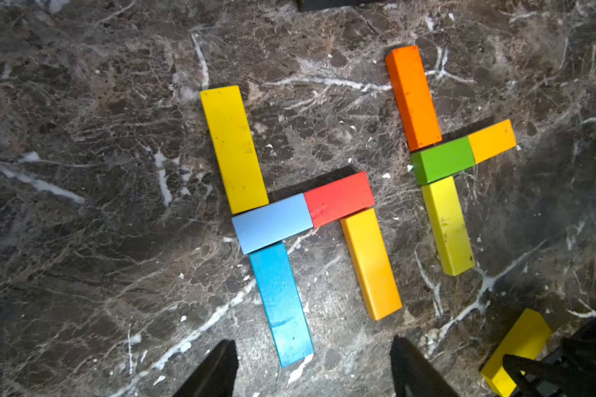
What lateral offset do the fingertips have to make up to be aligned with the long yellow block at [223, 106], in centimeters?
6.6 to the left
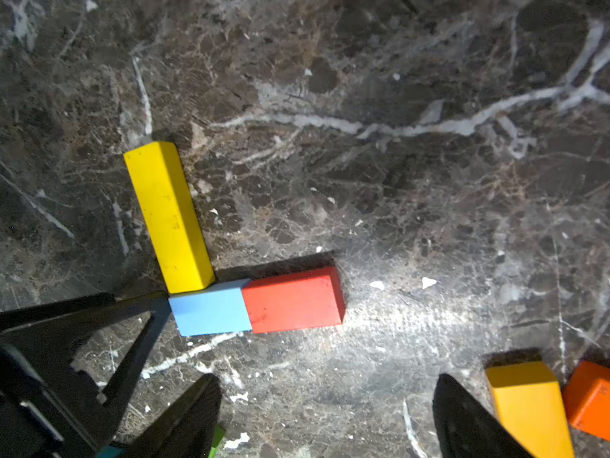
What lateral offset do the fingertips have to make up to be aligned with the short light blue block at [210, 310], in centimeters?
7.6 to the left
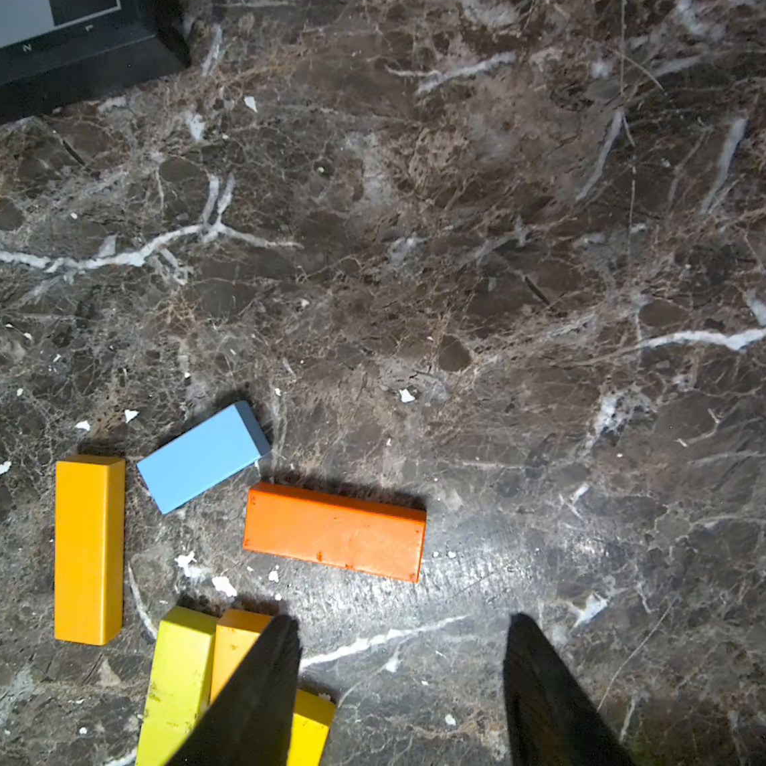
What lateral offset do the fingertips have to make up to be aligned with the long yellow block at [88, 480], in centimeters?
15.8 to the left
